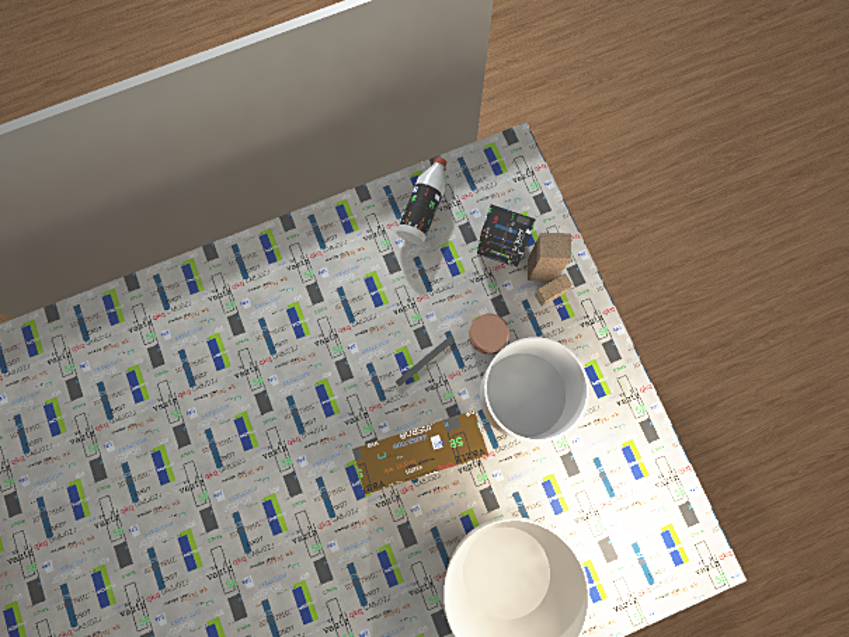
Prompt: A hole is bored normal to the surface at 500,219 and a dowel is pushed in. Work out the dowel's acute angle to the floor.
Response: Around 90 deg.

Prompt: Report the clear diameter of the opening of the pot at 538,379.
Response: Around 7.3 inches.

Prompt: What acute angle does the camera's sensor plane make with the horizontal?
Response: Around 12 deg.

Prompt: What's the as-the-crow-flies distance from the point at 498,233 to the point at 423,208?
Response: Around 7.6 inches.

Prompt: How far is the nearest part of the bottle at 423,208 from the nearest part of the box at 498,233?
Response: Around 4.5 inches.

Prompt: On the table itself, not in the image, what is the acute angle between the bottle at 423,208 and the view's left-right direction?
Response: Around 69 deg.

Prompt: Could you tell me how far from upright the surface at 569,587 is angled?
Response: Around 15 deg.

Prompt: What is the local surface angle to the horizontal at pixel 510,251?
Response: Around 90 deg.

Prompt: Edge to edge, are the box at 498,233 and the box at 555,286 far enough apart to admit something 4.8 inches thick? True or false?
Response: False.

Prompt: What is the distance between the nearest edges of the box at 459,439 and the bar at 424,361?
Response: Around 3.9 inches.

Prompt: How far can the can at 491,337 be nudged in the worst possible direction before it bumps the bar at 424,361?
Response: Around 1.3 inches.

